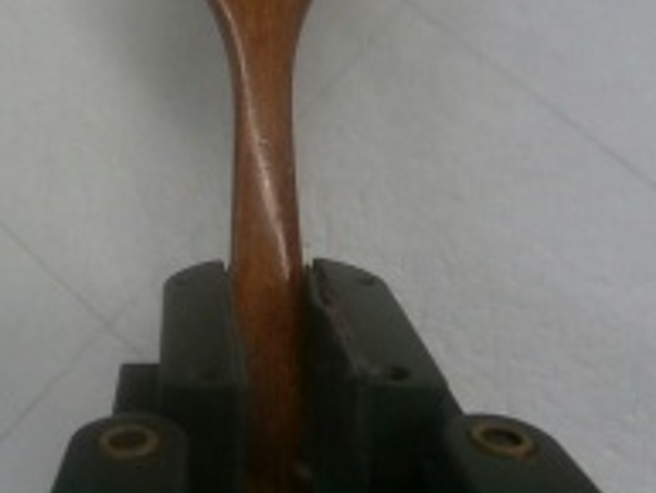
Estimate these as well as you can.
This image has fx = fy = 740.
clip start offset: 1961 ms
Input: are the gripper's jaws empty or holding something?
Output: they're holding something between them.
Input: What's the 3D distance the brown handle at (x=266, y=215) to the spot at pixel (x=188, y=450) (centimetres)?
Output: The distance is about 3.7 cm.
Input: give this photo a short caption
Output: gripper holding a brown wooden handle
Input: I need the actual distance from the spot at pixel (x=579, y=215) to the spot at pixel (x=436, y=141), not the on-screen one. Use centimetres.
Output: Straight line: 3.1 cm.
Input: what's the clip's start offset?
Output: 1961 ms
Input: is the spot at pixel (x=66, y=181) closer than 8 cm to the camera
Yes or no?
Output: no
Input: I want to know how far the brown handle at (x=266, y=215) is from the camera. Use centimetres.
Output: Approximately 9.5 cm.
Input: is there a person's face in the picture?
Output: no, there isn't
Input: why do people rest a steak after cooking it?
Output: resting helps the meat hold on to its juices when you cut it.
